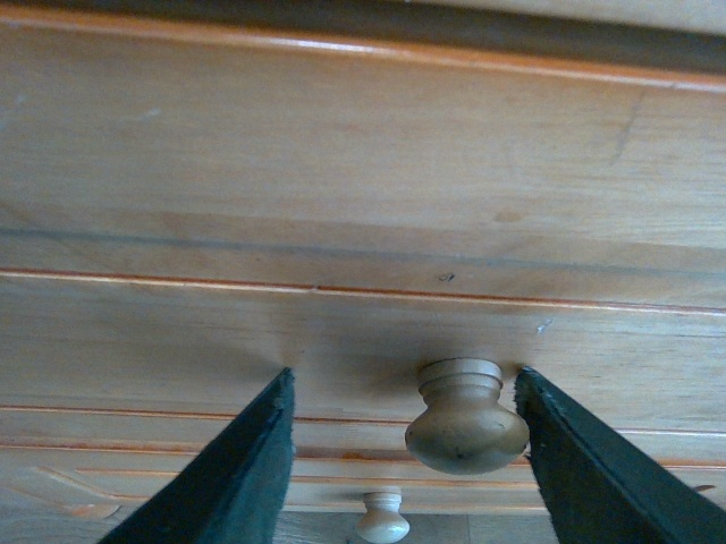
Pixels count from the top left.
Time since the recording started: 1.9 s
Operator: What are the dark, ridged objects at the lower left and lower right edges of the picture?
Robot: The gripper's fingers
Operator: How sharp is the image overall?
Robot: The image is somewhat soft and grainy, with the gripper fingers looking blurry.
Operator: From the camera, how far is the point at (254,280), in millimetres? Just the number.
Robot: 70
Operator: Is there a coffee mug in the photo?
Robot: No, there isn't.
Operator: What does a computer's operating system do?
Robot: It manages the computer's hardware and lets other programs run on it.
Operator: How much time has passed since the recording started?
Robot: 1.9 s
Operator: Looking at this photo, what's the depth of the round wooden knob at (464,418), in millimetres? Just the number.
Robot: 88
